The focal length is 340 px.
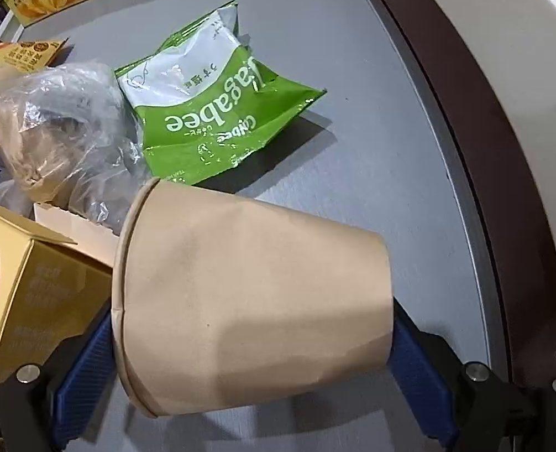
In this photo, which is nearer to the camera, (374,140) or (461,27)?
(461,27)

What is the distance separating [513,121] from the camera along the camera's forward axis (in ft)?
0.279

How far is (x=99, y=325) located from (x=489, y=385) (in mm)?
109

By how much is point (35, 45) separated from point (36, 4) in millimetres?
92

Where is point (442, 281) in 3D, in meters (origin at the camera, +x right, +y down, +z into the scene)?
(0.080, 0.027, 0.149)

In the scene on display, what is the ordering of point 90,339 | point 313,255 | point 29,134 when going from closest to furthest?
point 90,339
point 313,255
point 29,134

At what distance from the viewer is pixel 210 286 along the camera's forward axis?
0.098m

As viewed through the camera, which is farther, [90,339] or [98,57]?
[98,57]

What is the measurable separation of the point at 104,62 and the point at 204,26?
4.02 inches

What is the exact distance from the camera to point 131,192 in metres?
0.161

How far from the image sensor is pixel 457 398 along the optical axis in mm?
66

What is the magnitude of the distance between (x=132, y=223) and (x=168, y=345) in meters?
0.040

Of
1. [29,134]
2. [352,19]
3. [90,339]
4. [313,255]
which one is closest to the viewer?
[90,339]

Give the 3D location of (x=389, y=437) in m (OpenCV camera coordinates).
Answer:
(0.052, 0.096, 0.127)

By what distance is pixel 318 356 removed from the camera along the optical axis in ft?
0.316

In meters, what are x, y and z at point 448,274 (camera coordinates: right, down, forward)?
(0.083, 0.024, 0.150)

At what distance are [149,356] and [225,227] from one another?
0.047 meters

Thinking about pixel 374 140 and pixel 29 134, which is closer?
pixel 29 134

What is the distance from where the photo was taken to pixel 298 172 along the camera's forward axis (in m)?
0.172

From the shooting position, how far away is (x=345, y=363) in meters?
0.098

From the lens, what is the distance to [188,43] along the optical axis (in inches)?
6.70

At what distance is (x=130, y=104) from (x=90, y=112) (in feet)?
0.091

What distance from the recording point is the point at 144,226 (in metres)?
0.102
